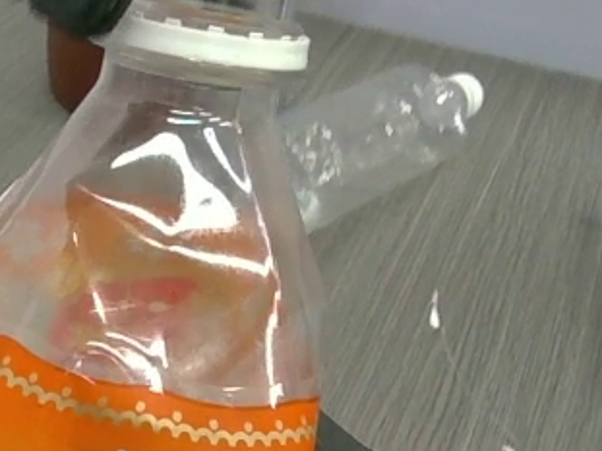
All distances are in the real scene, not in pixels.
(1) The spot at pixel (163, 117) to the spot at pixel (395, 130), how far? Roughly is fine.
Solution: Around 42 cm.
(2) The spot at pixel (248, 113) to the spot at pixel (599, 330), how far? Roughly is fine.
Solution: Around 39 cm.
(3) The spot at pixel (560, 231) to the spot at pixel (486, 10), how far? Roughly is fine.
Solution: Around 24 cm.
